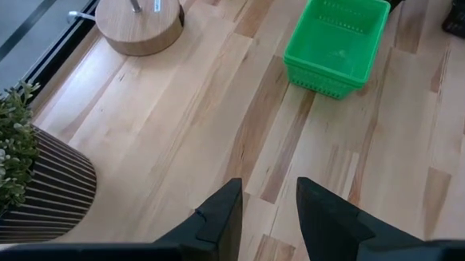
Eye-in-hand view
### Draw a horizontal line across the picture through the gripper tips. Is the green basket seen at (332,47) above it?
yes

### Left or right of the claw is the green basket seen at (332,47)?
right

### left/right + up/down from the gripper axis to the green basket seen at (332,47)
right: 13.0 centimetres / up: 6.3 centimetres

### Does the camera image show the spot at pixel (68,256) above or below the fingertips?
below

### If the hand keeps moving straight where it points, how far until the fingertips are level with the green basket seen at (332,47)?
approximately 37.0 centimetres

